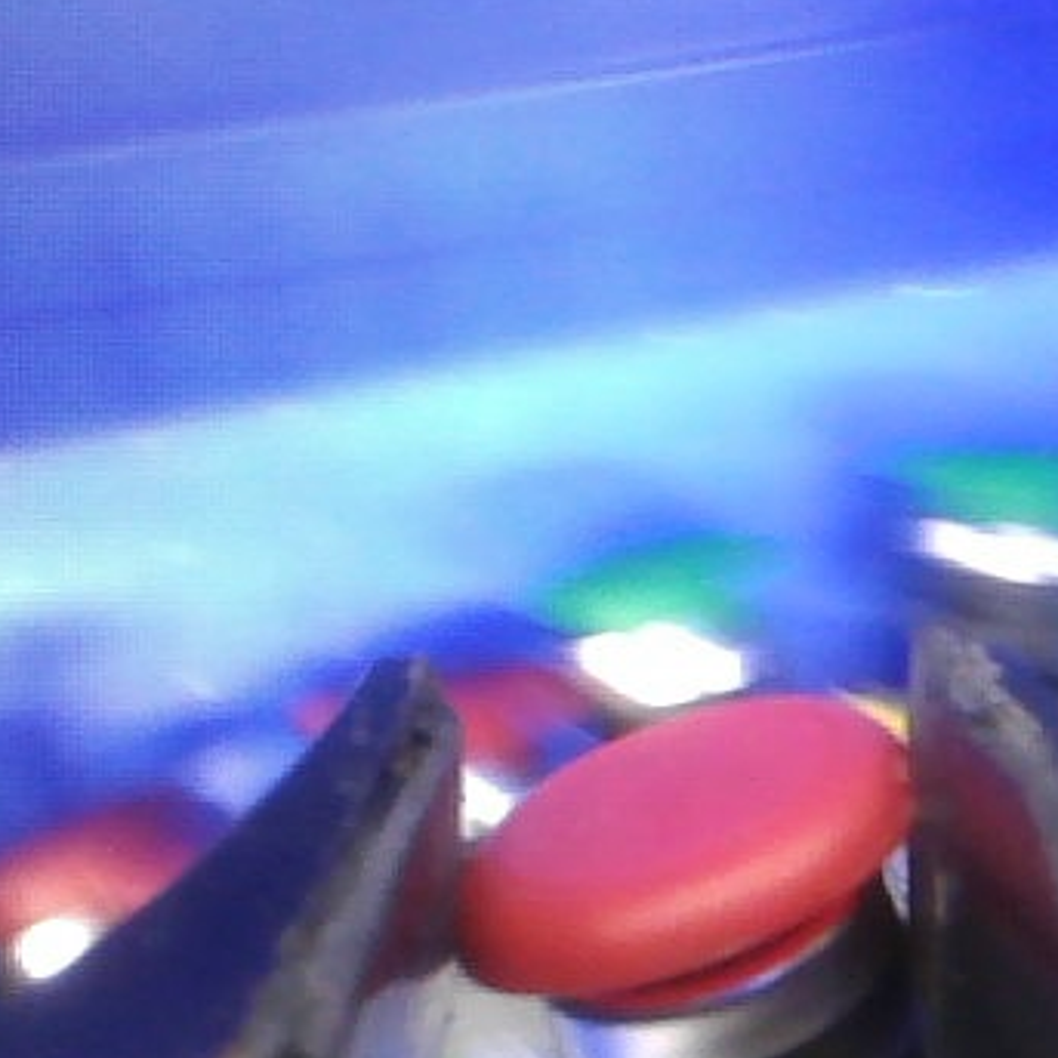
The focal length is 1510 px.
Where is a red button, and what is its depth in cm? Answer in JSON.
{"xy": [698, 837], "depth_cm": 8.9}
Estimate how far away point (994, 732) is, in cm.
8.4
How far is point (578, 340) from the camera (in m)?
0.266
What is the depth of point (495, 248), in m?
0.266
